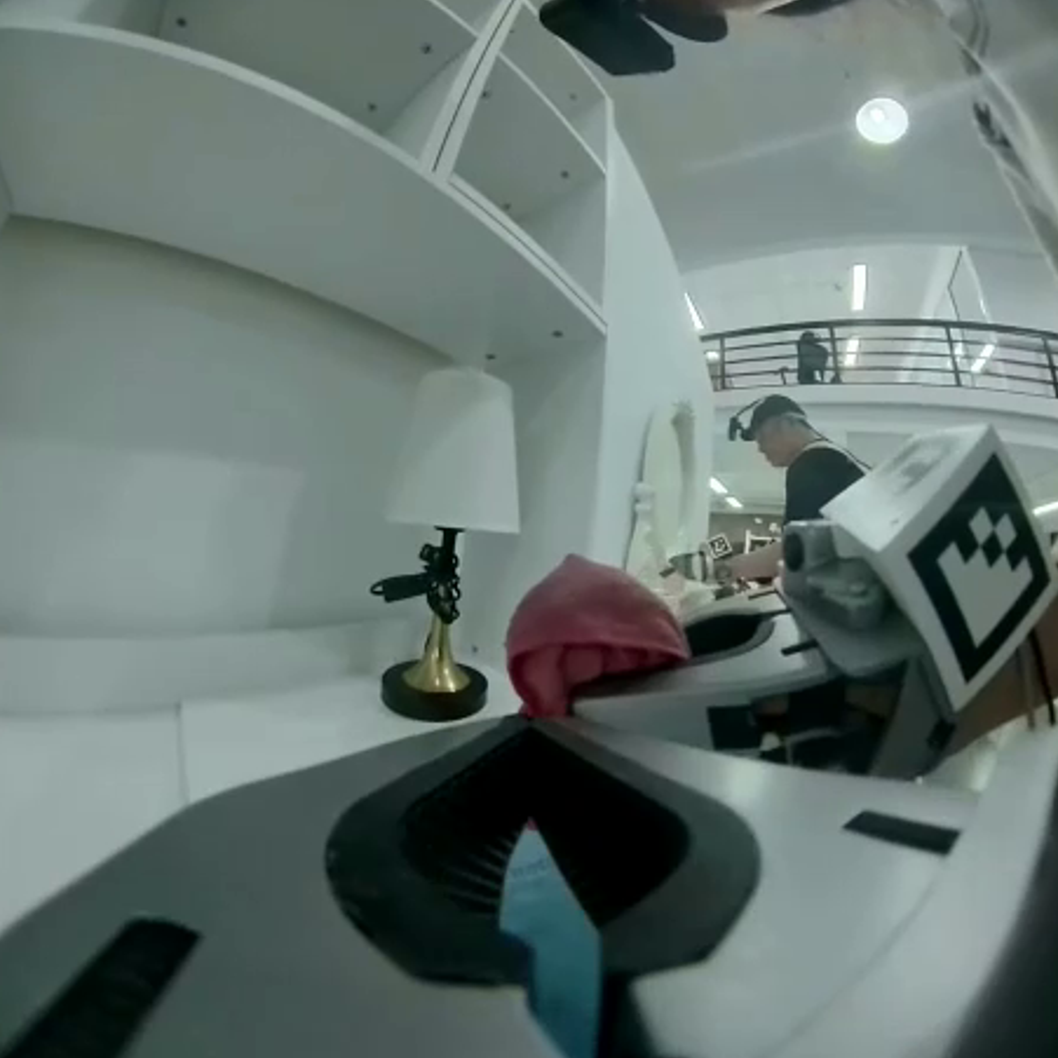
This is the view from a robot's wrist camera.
the white shade located at [458, 465] span across = 12 cm
width of the cloth located at [587, 625] = 7 cm
the cloth located at [587, 625] z distance from camera = 13 cm
